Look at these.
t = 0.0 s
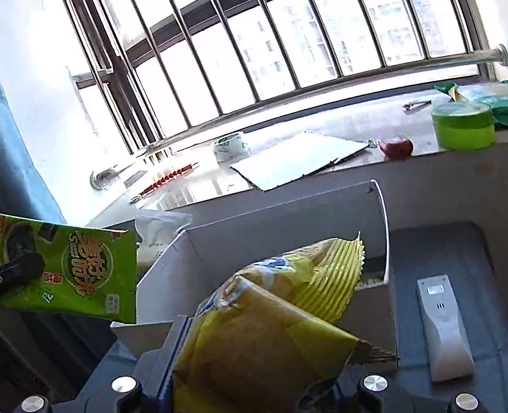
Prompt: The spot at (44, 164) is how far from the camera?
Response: 28.7 inches

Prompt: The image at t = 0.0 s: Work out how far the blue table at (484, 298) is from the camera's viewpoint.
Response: 11.2 inches

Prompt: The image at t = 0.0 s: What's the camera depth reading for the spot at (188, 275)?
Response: 17.8 inches

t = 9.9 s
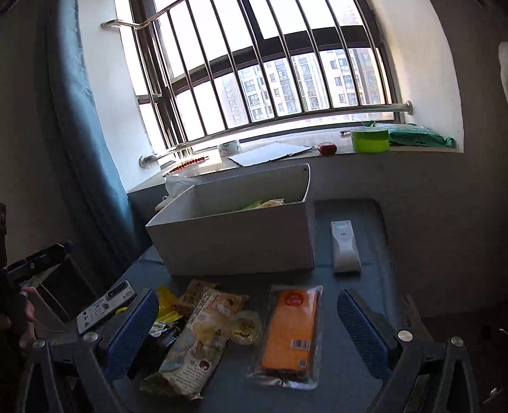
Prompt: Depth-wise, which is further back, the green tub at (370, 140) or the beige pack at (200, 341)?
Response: The green tub

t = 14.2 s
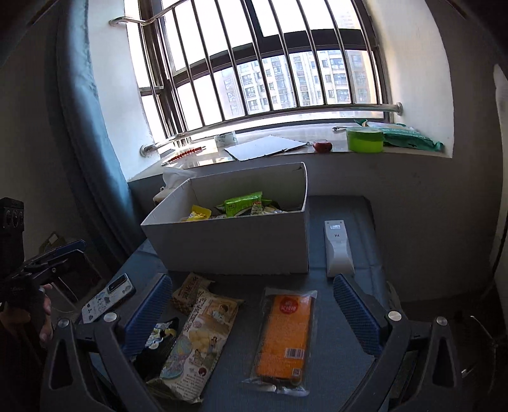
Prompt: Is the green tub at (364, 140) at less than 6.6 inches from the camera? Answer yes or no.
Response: No

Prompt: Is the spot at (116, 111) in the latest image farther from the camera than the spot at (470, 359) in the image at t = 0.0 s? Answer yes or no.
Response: Yes

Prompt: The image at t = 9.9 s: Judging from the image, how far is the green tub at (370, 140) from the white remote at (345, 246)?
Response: 11.1 inches

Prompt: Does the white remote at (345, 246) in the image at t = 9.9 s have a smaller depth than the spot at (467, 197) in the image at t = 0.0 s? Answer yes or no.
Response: Yes

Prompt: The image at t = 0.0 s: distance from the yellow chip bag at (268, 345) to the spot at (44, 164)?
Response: 35.0 inches

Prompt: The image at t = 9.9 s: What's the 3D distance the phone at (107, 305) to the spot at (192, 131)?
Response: 39.3 inches

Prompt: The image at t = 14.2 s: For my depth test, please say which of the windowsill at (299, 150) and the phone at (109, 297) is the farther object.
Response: The windowsill

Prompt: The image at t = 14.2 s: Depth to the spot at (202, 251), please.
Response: 12.4 inches

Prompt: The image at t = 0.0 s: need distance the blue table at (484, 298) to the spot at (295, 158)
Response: 15.8 inches

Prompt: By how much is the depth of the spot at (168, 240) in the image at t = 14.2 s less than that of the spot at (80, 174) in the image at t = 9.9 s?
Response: 11.3 inches

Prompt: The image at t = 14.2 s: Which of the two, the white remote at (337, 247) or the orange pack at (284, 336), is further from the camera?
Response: The white remote

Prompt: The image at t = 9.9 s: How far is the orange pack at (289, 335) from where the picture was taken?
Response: 8.5 inches

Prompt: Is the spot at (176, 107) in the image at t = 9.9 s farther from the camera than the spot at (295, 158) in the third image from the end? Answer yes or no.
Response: Yes

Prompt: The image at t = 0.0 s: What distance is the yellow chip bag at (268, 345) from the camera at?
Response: 2.9 inches

